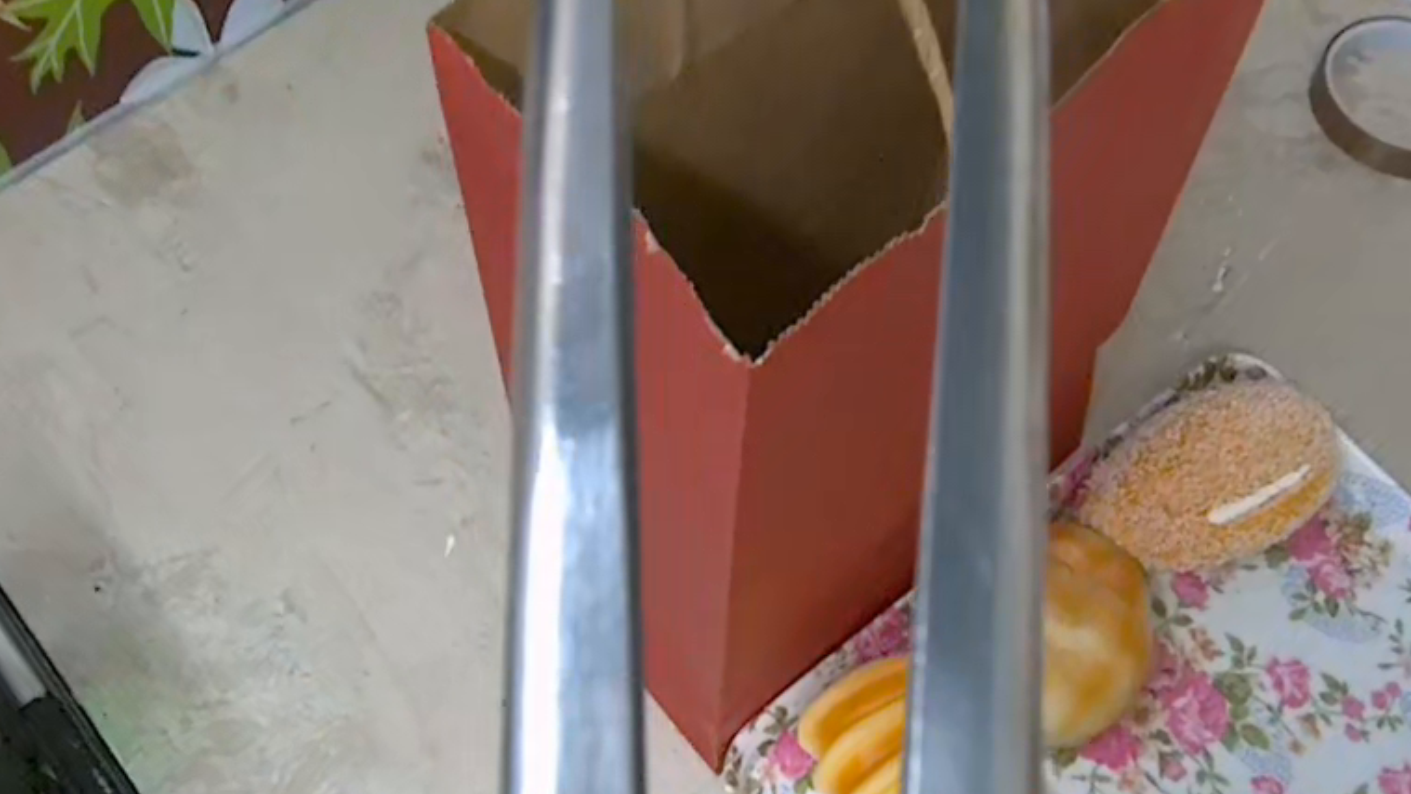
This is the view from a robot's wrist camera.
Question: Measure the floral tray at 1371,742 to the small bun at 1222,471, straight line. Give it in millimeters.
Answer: 113 mm

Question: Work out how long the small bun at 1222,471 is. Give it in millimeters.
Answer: 100 mm

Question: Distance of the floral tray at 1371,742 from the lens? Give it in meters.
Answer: 0.483 m

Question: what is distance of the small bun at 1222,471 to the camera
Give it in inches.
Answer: 18.9 in

